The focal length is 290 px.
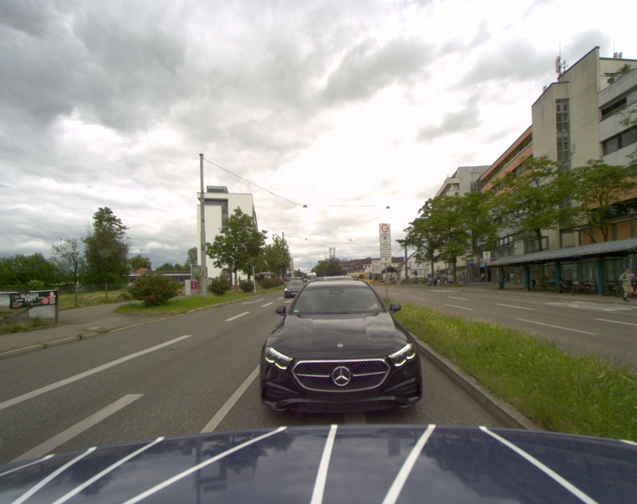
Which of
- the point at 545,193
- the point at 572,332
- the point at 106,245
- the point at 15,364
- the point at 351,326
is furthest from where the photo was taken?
the point at 106,245

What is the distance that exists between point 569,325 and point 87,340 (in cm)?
1569

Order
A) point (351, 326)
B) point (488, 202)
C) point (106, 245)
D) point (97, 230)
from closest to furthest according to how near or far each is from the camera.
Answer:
point (351, 326) → point (488, 202) → point (106, 245) → point (97, 230)

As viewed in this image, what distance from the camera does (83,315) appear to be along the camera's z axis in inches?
569

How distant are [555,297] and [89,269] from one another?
5923 centimetres

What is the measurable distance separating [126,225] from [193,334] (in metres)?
59.7

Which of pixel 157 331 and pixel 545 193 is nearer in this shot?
pixel 157 331

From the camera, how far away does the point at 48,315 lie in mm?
10684

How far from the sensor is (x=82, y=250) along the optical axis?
47138 millimetres

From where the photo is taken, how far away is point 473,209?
38.6m

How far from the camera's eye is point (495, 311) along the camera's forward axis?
13.1m

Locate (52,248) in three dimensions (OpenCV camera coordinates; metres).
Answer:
(-39.74, -0.25, 46.44)

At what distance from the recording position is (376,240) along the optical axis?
14479 mm

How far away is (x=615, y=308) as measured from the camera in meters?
13.9

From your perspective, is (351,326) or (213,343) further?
(213,343)

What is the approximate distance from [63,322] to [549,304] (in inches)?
979

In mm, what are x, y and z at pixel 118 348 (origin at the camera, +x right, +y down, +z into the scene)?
(-5211, 2565, 7698)

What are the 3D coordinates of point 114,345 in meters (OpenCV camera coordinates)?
(-5.63, 2.63, 8.18)

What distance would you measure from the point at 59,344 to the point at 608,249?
89.5 ft

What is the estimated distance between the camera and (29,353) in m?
7.12

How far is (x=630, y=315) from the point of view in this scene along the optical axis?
11841mm

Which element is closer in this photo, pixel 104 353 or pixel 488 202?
pixel 104 353

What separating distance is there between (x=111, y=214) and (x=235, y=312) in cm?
5189
